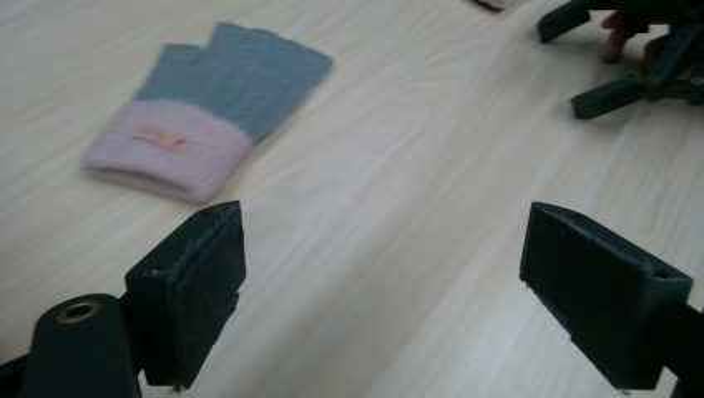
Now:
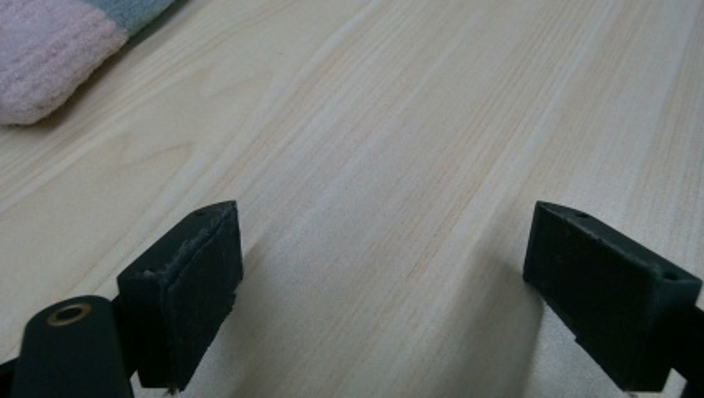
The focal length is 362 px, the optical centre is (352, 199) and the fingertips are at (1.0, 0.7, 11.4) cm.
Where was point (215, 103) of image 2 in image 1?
[306, 198]
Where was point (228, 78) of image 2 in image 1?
[314, 181]
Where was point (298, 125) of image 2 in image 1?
[358, 220]
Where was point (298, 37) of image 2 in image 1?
[358, 156]
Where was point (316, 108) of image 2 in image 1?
[369, 210]
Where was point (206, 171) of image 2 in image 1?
[302, 245]
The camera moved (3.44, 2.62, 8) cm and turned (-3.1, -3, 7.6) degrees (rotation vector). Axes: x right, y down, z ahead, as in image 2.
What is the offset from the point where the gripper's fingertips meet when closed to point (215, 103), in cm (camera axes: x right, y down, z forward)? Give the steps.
Match in image 1: (306, 198)
Lens distortion: small
Corrected for the turn = (306, 198) rotated by (3.1, 3, -7.6) degrees = (324, 183)
Shift in x = 324 - 215 = 109 px
Pixels from centre = 324 - 352 = -28 px
Depth = (focal length * move right - pixels from centre * move ahead) / shift = (362 * 3.44 - (-28) * 8) / 109 = (1245.28 - (-224)) / 109 = 1469.28 / 109 = 13.5 cm
Right of the camera = (x - centre x) * depth / focal length = (215 - 352) * 13.5 / 362 = -5.1 cm
Down from the camera = (y - centre y) * depth / focal length = (103 - 199) * 13.5 / 362 = -3.6 cm
From the fingertips = (right, down, depth) - fingertips = (-5.1, -3.6, 13.5) - (1.0, 0.7, 11.4) = (-6.1, -4.3, 2.1) cm
If I closed now, would that point be between the fingertips? no
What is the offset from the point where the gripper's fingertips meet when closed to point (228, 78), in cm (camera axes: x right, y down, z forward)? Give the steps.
Match in image 1: (314, 181)
Lens distortion: small
Corrected for the turn = (314, 181) rotated by (3.1, 3, -7.6) degrees = (330, 165)
Shift in x = 330 - 228 = 102 px
Pixels from centre = 330 - 352 = -22 px
Depth = (focal length * move right - pixels from centre * move ahead) / shift = (362 * 3.44 - (-22) * 8) / 102 = (1245.28 - (-176)) / 102 = 1421.28 / 102 = 13.9 cm
Right of the camera = (x - centre x) * depth / focal length = (228 - 352) * 13.9 / 362 = -4.8 cm
Down from the camera = (y - centre y) * depth / focal length = (78 - 199) * 13.9 / 362 = -4.6 cm
From the fingertips = (right, down, depth) - fingertips = (-4.8, -4.6, 13.9) - (1.0, 0.7, 11.4) = (-5.8, -5.3, 2.5) cm
If I closed now, would that point be between the fingertips? no
